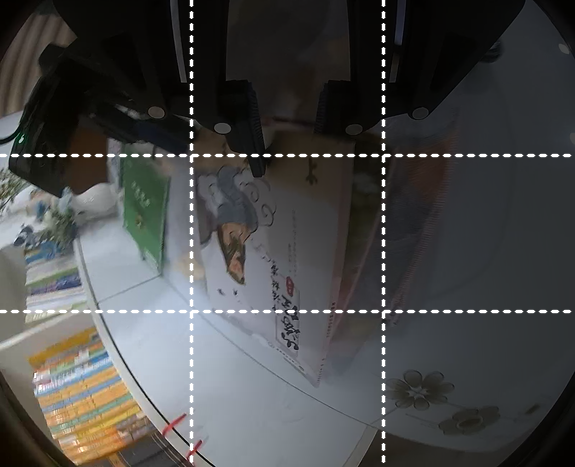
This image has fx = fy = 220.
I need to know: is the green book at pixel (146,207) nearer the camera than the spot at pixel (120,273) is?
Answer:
yes
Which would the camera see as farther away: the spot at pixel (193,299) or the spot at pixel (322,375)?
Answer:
the spot at pixel (193,299)
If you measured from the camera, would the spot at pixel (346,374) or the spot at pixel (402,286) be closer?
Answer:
the spot at pixel (402,286)
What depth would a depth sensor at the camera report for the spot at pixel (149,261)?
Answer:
424 mm
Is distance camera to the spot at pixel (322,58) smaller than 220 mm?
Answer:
yes
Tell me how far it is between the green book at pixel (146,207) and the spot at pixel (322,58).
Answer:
348 mm
